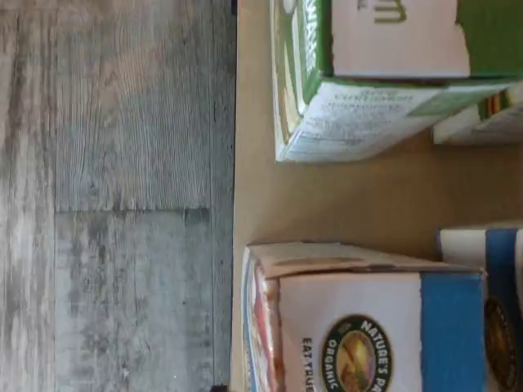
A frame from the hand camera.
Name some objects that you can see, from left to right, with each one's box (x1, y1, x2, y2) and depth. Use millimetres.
- white and blue box: [242, 243, 486, 392]; 144 mm
- green and white box: [270, 0, 523, 162]; 147 mm
- green and white box: [433, 82, 523, 145]; 264 mm
- white and blue box: [439, 224, 523, 392]; 257 mm

